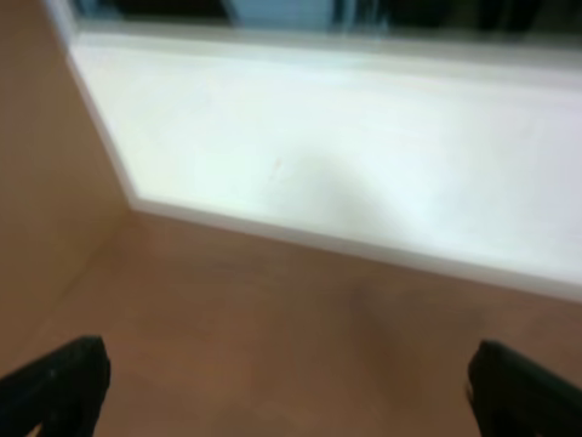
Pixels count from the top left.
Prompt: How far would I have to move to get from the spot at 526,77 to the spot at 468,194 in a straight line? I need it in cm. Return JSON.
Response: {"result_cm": 18.7}

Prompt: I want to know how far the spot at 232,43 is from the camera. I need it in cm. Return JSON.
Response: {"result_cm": 58.2}

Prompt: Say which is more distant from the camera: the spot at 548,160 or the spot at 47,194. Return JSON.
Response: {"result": "spot at 47,194"}

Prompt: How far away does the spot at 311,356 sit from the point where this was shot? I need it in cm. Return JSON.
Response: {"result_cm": 64.6}

